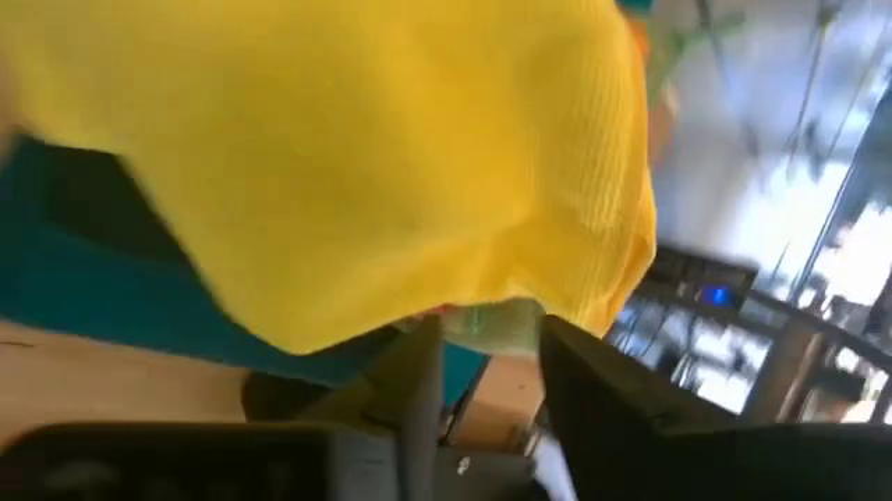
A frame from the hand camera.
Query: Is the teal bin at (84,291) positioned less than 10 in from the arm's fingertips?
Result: yes
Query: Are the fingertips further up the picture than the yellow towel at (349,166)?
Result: no
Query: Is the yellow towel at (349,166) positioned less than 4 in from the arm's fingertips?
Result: yes
